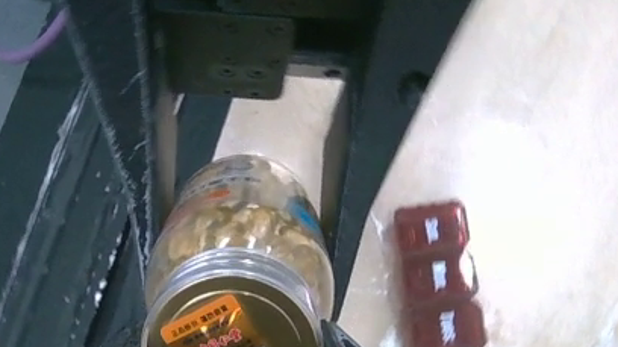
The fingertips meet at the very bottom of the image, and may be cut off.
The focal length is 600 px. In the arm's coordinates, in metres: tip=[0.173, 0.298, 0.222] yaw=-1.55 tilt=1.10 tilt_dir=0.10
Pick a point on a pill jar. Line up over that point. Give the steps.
Pill jar: pixel (240, 270)
Going straight down, the gripper lands at: (235, 335)
Error right in the image ≈ 0.005 m
Error up in the image ≈ 0.011 m
Image right, in the arm's axes = (cos(yaw), sin(yaw)) = (cos(-1.55), sin(-1.55)) = (0.021, -1.000)
Image up, in the arm's axes = (-sin(yaw), cos(yaw)) = (1.000, 0.021)
Move = error right × image right + error up × image up = 0.005 × (0.021, -1.000) + 0.011 × (1.000, 0.021) = (0.011, -0.005) m
Target = tip + move = (0.173, 0.298) + (0.011, -0.005) = (0.184, 0.293) m
Length of the move = √(0.011² + (-0.005)²) = 0.012 m
Lined up before the move (within 0.02 m)? 0.012 < 0.02, so yes
